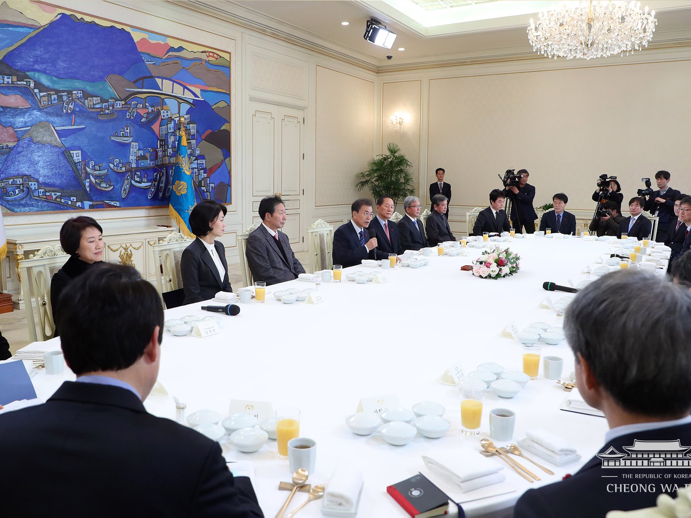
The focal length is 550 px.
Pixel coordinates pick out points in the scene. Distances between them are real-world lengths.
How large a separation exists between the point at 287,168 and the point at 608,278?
8353 mm

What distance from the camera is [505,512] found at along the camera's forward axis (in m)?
1.26

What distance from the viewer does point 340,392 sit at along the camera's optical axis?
1.83 m

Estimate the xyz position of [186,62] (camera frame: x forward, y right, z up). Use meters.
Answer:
(7.00, -2.04, 2.51)

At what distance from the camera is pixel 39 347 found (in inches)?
88.3

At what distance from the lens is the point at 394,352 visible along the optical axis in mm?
2271

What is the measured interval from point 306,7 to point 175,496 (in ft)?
25.7

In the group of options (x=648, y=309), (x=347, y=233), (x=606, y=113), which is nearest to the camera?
(x=648, y=309)

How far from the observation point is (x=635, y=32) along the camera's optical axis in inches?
249

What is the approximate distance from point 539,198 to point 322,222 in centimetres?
614

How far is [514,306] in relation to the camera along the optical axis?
3.14 meters

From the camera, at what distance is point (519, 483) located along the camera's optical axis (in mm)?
1319

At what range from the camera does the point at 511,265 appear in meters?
4.06

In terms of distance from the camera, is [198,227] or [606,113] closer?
[198,227]

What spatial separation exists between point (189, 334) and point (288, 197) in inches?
271

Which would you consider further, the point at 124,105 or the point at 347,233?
the point at 124,105

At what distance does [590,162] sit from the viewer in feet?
32.3

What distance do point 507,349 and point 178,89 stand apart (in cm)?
594

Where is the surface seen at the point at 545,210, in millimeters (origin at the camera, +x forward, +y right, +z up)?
(9253, 3282, 796)

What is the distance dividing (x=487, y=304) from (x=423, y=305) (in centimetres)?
37

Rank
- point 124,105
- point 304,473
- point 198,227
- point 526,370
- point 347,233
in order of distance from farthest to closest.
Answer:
point 124,105 > point 347,233 > point 198,227 > point 526,370 > point 304,473

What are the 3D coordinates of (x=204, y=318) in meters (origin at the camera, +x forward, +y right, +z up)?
(2.73, -0.70, -0.30)

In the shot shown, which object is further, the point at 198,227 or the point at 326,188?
the point at 326,188
